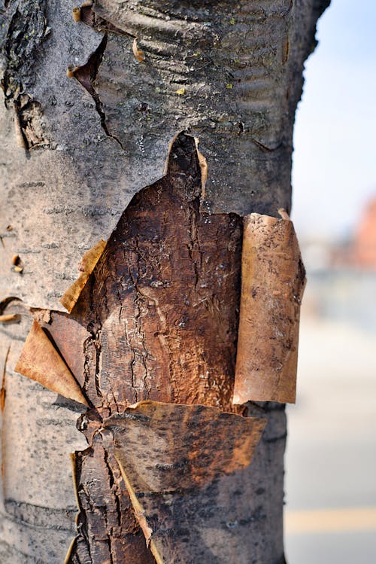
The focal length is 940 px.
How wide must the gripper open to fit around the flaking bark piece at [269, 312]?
Width-wise, the flaking bark piece at [269, 312] comes in at 0.035 m.

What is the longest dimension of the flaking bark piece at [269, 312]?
Along its longest axis, the flaking bark piece at [269, 312] measures 0.110 m.

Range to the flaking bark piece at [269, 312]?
Looking through the camera, the flaking bark piece at [269, 312] is about 0.569 m away.

